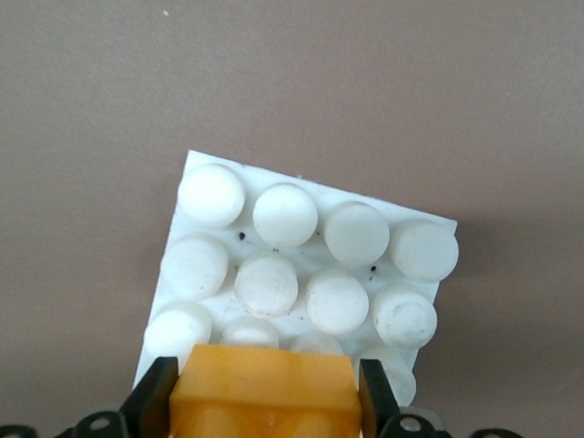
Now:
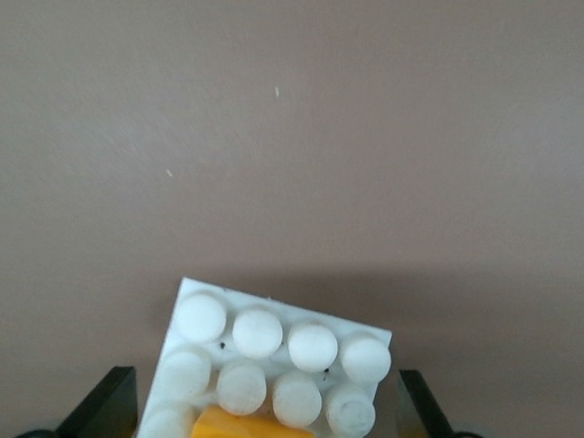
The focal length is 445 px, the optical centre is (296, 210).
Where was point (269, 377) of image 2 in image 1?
[301, 274]
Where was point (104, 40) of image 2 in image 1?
out of view
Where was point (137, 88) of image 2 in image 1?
out of view
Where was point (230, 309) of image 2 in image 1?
[249, 189]
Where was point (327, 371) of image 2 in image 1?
[374, 268]
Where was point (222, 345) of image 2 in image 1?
[241, 236]
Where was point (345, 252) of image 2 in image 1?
[397, 116]
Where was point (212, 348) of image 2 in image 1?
[228, 237]
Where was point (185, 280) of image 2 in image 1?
[191, 154]
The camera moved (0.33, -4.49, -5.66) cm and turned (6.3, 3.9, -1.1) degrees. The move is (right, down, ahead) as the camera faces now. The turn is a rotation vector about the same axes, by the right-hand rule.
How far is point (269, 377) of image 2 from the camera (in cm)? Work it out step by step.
Same point in image 1: (301, 274)
Lens distortion: small
With the camera's turn undone = (301, 274) rotated by (-6.3, -3.9, 1.1) degrees = (269, 325)
Shift in y = 325 − 377 = -52 px
Pixels from centre = 325 − 210 = 115 px
Depth = (focal length × move down − pixels from centre × move ahead) ÷ shift = (445 × (-4.49) − 115 × (-5.66)) ÷ (-52) = (-1998.05 − (-650.9)) ÷ (-52) = -1347.15 ÷ (-52) = 25.9 cm
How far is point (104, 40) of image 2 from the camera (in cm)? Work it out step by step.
Same point in image 1: out of view, so can't triangulate
Depth ≈ 24.9 cm
